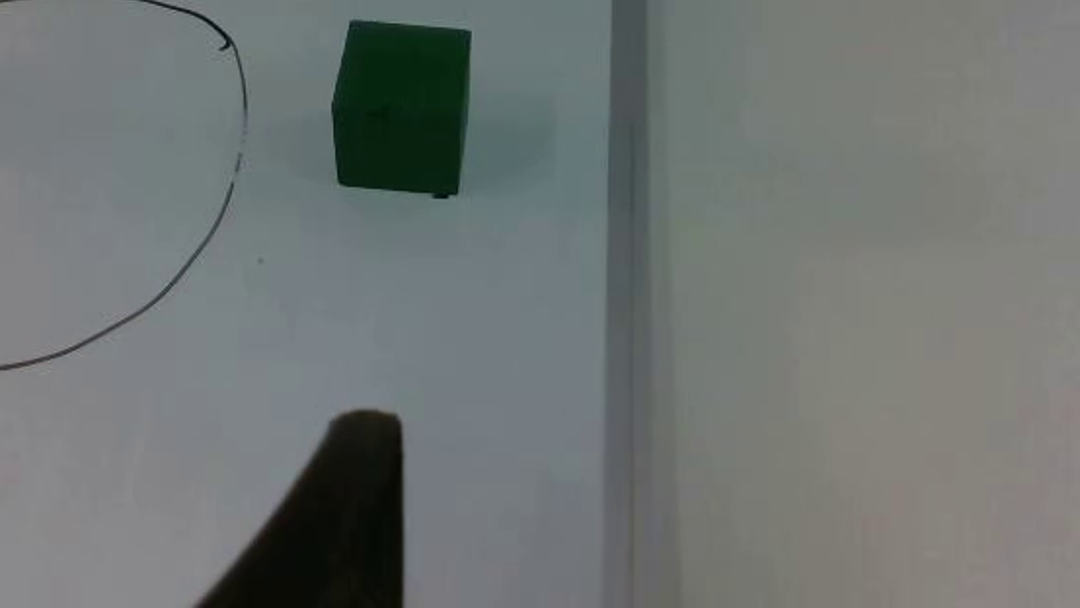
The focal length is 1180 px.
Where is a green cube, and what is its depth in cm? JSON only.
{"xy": [400, 106], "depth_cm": 44.8}
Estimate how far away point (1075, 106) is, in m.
0.526
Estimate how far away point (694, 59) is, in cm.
54.3
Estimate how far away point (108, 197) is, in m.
0.484
